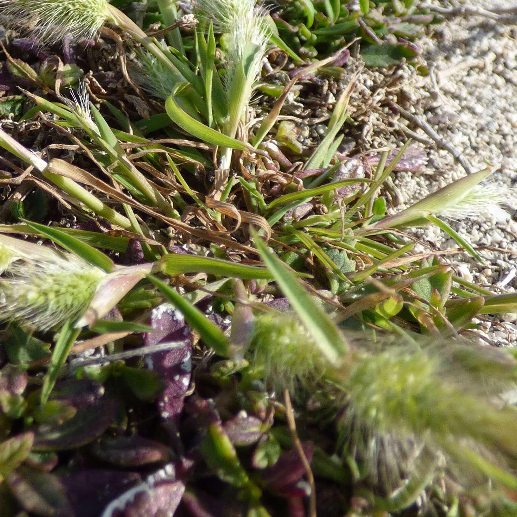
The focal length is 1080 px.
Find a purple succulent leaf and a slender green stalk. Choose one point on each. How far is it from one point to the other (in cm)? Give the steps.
Purple succulent leaf: at (170, 358), depth ≈ 13.9 cm
Slender green stalk: at (44, 169), depth ≈ 15.6 cm
Gap across the image ≈ 2.9 cm
Depth gap = 15.6 - 13.9 = 1.7 cm
Total distance = √(gap across the image² + depth gap²) = √(2.9² + 1.7²) = 3.4 cm
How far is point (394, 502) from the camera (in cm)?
12.7
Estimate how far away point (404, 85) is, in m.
0.200
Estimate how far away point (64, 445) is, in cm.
13.0
